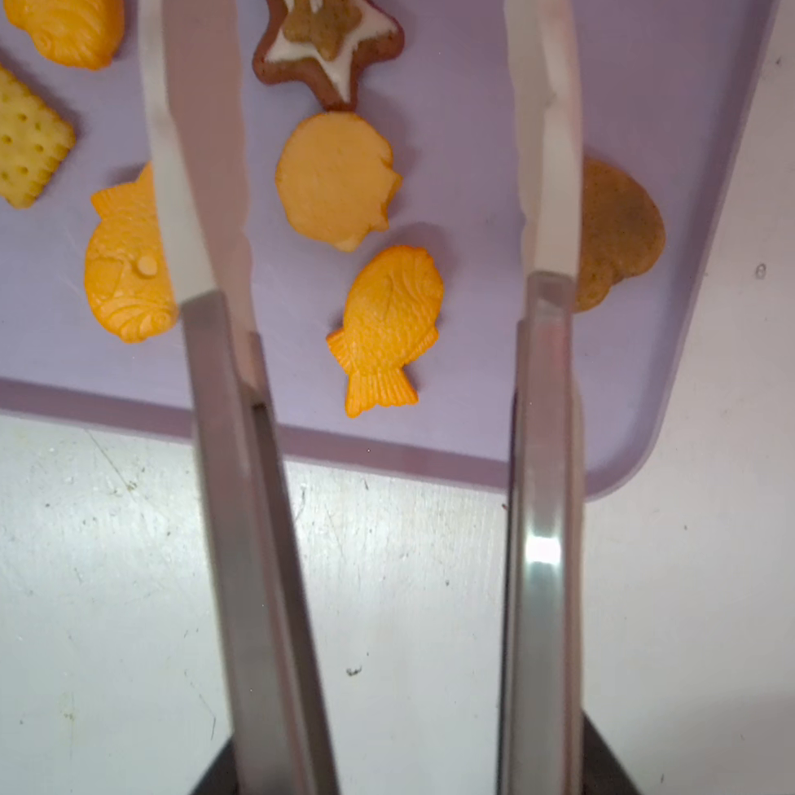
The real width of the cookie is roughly 0.040 m.
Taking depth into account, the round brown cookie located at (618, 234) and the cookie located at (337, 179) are 0.108 m apart.
